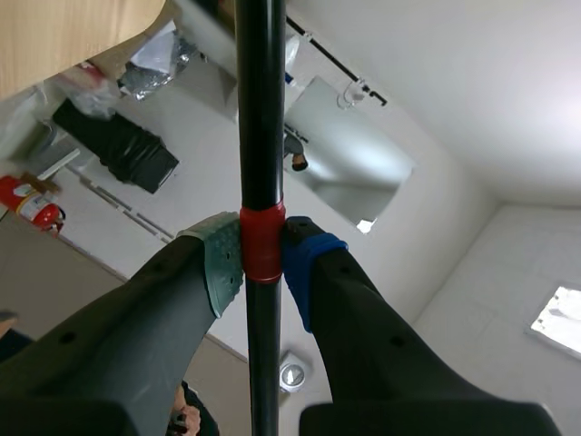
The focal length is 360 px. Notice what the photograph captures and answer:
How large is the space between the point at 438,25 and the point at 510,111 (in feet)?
1.809

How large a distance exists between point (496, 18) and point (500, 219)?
4.977 feet

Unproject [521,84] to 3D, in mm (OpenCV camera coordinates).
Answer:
(981, -570, 1525)

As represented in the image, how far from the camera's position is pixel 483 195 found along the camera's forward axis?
254.1 cm

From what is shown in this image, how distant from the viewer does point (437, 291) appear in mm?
2541

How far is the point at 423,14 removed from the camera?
61.30 inches

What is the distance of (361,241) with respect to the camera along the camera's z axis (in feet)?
8.029

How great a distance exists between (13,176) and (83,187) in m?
0.351

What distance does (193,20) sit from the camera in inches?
73.68

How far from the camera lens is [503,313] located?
1918mm

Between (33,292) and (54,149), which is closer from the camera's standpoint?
(54,149)

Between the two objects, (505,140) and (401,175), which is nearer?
(505,140)

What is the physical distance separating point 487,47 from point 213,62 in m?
1.409

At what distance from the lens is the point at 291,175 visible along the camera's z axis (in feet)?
7.668

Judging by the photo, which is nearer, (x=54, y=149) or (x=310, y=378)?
(x=54, y=149)

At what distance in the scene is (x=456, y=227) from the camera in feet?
8.285

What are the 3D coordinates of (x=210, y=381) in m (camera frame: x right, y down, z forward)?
(-0.582, 1.119, 2.389)
